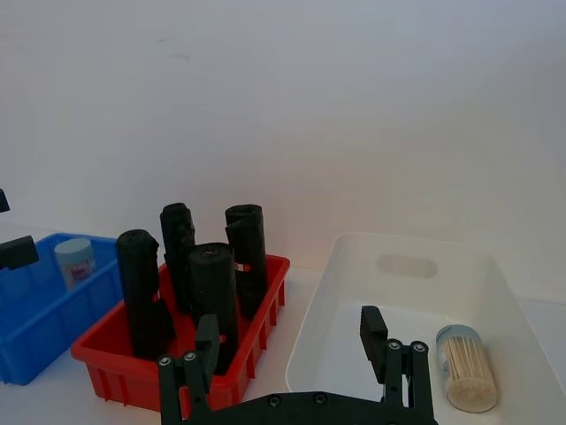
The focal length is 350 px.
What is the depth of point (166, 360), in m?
0.138
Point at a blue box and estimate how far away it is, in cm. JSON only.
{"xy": [44, 316], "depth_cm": 39.8}
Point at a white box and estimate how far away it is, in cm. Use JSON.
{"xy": [427, 285], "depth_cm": 48.2}
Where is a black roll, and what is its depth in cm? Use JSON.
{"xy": [244, 219], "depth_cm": 42.7}
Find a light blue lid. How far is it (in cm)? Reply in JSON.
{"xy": [72, 251], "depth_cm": 51.0}
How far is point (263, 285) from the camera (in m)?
0.471
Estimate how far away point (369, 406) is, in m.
0.110
